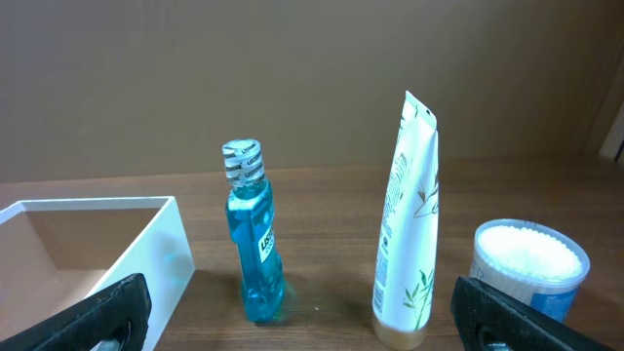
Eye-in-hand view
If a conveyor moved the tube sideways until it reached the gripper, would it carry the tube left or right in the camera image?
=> Left.
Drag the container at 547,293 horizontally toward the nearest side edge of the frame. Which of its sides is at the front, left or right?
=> Right.
